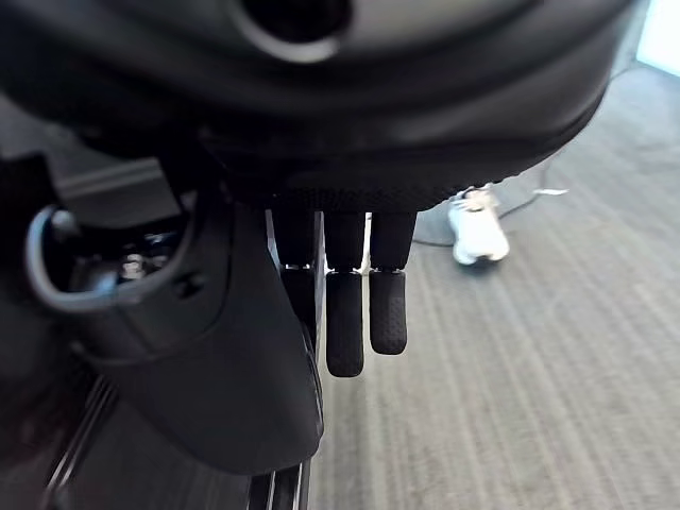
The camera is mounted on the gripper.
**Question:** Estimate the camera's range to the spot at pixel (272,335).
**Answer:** 8.3 cm.

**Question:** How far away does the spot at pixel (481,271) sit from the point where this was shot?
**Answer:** 74.8 cm.

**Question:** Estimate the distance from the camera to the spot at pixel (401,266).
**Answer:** 13.6 cm.

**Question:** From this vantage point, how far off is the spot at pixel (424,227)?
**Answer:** 91.1 cm.

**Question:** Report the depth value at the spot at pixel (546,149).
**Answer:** 6.0 cm.

